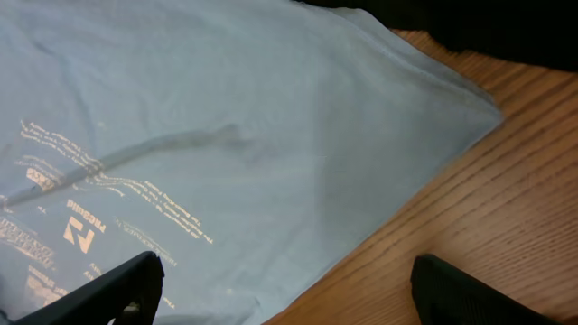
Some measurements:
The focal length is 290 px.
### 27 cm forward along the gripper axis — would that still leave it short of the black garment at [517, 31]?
no

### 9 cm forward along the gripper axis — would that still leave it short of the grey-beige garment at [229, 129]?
yes

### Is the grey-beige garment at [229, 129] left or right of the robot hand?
left

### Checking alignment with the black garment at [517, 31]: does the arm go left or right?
right

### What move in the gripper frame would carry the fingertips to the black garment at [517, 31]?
13.5 cm right, then 7.0 cm up, then 11.6 cm forward

